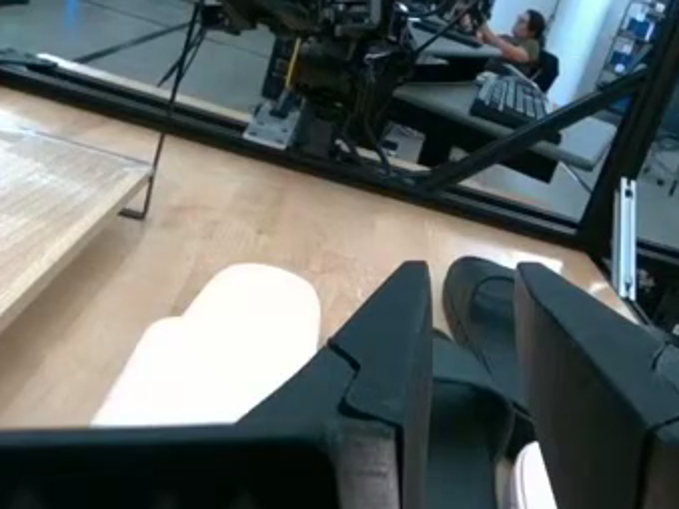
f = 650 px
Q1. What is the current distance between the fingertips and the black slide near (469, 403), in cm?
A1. Distance is 25.4 centimeters.

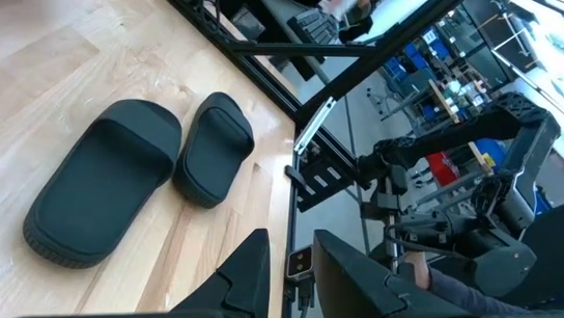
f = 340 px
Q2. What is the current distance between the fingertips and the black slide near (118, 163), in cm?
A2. Distance is 27.7 centimeters.

